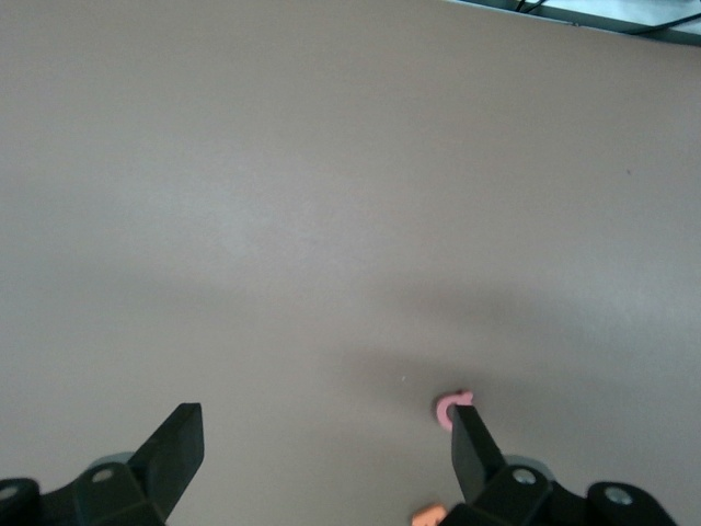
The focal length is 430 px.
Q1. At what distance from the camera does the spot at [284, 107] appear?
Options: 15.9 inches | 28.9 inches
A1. 15.9 inches

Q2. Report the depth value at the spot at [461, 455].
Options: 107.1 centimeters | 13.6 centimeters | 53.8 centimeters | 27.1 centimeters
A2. 13.6 centimeters

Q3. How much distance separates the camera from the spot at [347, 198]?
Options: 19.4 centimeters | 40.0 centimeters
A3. 40.0 centimeters

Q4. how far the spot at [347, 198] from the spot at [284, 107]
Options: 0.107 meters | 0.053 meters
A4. 0.107 meters

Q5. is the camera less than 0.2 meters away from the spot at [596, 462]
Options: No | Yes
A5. No

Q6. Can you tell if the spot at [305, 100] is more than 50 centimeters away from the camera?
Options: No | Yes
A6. No

